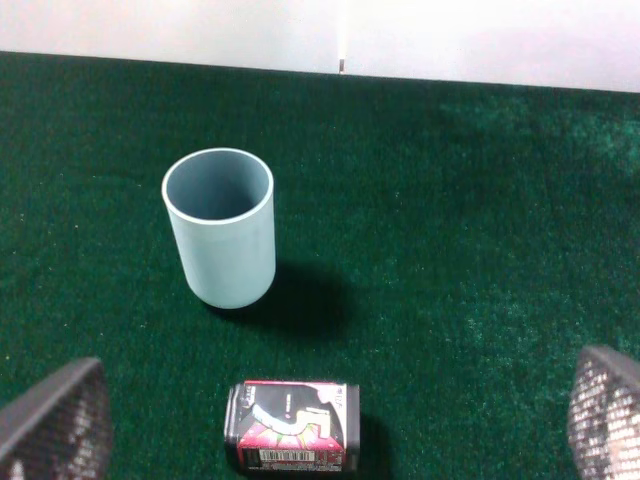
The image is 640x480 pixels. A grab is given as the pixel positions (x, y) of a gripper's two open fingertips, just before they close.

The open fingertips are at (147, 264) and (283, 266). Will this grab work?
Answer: No

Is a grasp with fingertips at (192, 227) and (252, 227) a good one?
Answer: No

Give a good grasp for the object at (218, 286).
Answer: [[156, 224], [288, 205]]

